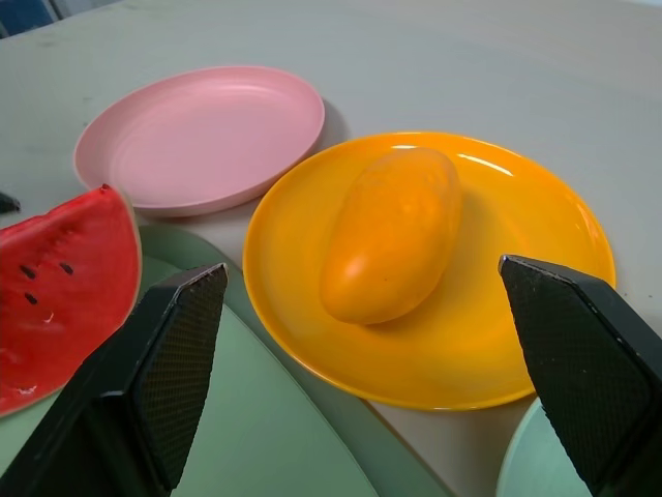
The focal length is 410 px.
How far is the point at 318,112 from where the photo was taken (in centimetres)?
32.5

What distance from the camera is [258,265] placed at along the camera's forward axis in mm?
219

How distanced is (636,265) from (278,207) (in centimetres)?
20.4

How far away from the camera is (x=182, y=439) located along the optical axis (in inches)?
2.85

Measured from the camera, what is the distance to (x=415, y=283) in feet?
0.575

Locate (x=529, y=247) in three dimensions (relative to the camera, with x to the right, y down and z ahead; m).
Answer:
(0.115, 0.000, 0.228)

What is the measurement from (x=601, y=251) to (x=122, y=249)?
0.239 metres

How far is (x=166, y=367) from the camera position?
6.6 centimetres

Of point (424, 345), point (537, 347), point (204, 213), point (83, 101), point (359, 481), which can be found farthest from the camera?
point (83, 101)

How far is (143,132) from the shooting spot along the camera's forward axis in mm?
351

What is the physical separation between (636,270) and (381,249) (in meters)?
0.152

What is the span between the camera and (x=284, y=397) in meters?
0.187

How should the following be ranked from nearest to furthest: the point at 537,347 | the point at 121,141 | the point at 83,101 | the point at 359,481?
the point at 537,347 → the point at 359,481 → the point at 121,141 → the point at 83,101

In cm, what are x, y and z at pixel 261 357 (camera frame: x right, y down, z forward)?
(-3.1, 5.4, 20.0)

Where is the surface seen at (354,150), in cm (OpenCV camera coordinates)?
(2.0, -6.8, 28.4)

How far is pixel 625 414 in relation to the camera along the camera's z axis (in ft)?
0.203

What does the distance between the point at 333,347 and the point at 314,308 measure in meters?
0.025

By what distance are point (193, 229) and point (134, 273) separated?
7.1cm

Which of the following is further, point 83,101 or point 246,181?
point 83,101

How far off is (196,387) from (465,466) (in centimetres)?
13.2

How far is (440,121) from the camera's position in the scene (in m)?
0.332

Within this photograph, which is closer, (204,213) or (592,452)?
(592,452)

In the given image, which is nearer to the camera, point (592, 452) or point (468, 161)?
point (592, 452)
